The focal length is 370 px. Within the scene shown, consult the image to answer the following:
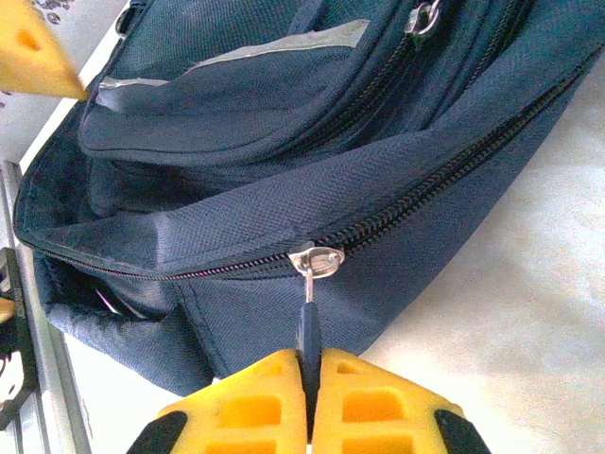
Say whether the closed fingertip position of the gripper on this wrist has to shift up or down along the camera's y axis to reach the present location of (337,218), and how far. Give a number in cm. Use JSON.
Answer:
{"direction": "up", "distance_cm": 3.8}

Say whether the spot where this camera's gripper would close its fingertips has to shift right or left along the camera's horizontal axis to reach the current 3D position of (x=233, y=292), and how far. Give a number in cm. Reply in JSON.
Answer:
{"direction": "left", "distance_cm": 2.4}

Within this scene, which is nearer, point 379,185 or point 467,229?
point 379,185

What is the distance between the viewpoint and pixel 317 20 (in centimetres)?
13.4

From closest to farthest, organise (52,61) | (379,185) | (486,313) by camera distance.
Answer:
(379,185) < (52,61) < (486,313)

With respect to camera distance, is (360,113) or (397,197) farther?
(360,113)

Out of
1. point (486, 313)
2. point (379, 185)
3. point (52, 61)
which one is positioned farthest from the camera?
point (486, 313)

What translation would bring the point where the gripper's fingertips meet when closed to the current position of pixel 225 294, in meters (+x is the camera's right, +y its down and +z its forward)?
(-0.027, -0.013, 0.034)

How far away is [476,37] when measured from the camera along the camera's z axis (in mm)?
107

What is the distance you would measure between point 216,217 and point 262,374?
41 mm

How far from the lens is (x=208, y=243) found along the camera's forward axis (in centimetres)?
9.6

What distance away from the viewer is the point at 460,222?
11.4cm

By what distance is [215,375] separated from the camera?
15.2 cm

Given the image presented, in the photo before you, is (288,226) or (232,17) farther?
(232,17)

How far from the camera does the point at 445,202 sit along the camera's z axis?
0.349 ft

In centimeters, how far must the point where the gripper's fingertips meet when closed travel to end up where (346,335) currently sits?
3.7

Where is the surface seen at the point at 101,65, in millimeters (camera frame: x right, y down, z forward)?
(-249, -204, 455)

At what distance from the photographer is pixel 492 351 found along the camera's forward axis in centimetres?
13.3

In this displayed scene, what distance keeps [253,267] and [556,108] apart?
0.328 feet

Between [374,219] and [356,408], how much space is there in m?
0.043

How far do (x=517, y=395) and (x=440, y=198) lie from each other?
76mm

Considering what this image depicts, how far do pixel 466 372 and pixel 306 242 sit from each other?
0.286 feet

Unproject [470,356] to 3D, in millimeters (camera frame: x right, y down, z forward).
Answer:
(62, 46, 136)

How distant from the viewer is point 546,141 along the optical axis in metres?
0.146

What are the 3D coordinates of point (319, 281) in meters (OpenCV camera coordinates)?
(0.005, 0.015, 0.109)

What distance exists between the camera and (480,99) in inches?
3.56

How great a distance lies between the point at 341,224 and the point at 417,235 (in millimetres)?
31
